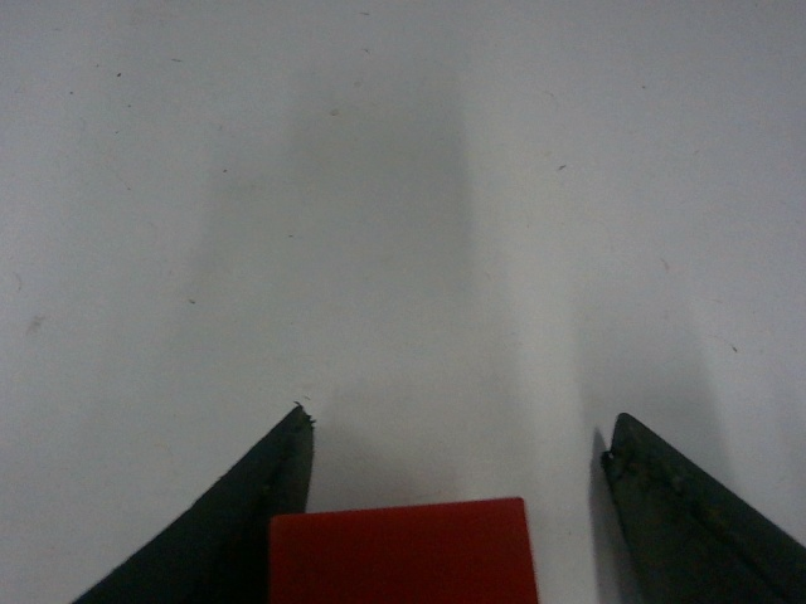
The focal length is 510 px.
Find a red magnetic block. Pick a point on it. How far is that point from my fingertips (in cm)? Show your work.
Where the fingertips would meet: pixel (460, 428), depth ~ 10.1 cm
Red magnetic block: pixel (462, 553), depth ~ 6.5 cm
Forward = object depth - fingertip depth = 6.5 - 10.1 = -3.6 cm
Right of the fingertips ~ -0.3 cm
Down from the fingertips ~ 0.8 cm
Distance = sqrt(forward**2 + right**2 + down**2) = sqrt((-3.6)**2 + (-0.3)**2 + 0.8**2) = 3.7 cm
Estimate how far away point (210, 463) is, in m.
0.099
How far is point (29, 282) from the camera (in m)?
0.115
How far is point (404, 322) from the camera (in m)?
0.115
